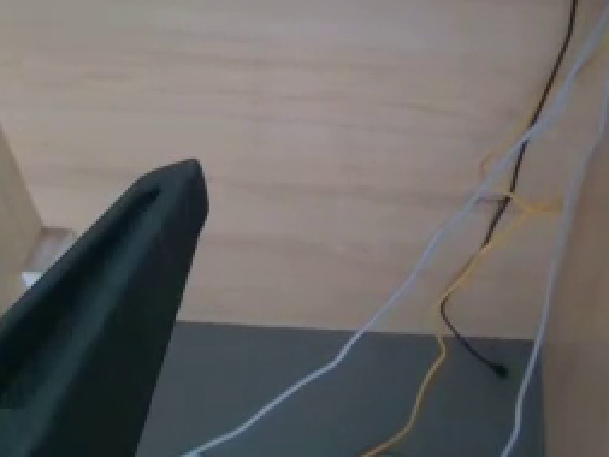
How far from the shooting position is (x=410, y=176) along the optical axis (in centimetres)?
109.0

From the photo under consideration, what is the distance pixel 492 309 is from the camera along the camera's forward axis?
1260 mm

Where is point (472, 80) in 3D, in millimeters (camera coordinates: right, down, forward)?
(203, -177, 962)

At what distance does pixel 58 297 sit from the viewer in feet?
0.348

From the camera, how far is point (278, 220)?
119.6cm

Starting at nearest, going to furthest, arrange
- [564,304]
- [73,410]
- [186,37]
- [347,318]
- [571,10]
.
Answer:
[73,410] → [571,10] → [186,37] → [564,304] → [347,318]

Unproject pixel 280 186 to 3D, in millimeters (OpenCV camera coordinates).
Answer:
(-27, -58, 1148)

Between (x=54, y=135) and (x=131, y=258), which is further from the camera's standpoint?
(x=54, y=135)

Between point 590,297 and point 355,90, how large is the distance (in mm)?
383

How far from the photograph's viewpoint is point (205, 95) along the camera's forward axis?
1052mm

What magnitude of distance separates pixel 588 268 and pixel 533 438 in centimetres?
35.2

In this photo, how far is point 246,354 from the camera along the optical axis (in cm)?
134.8

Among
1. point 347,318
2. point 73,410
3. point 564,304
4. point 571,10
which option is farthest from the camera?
point 347,318

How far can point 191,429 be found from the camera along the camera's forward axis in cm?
127.8

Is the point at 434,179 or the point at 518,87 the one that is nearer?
the point at 518,87

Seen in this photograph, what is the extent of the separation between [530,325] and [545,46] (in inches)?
20.68

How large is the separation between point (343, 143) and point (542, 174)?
0.867 feet

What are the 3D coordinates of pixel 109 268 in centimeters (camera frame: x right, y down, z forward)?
(-2.4, 0.5, 11.1)

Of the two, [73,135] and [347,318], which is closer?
[73,135]

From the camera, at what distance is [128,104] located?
3.558 ft

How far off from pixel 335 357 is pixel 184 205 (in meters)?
1.213

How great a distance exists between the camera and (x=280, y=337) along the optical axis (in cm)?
136.1

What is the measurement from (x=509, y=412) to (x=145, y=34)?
2.452 feet
